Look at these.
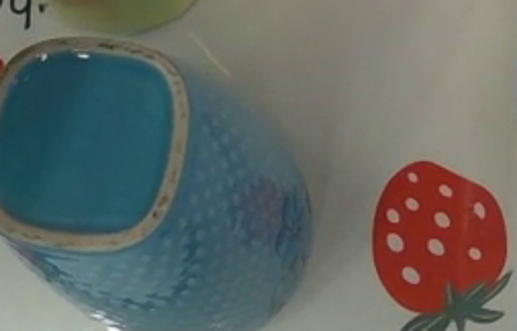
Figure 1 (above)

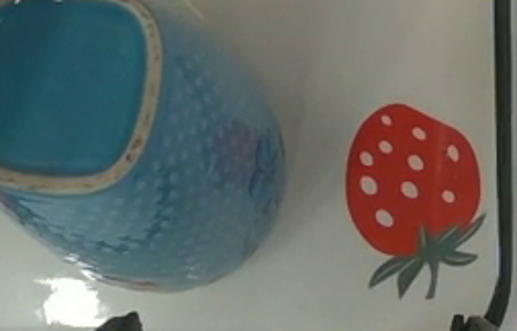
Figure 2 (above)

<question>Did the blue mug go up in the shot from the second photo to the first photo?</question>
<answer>no</answer>
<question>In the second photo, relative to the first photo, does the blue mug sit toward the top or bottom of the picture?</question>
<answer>top</answer>
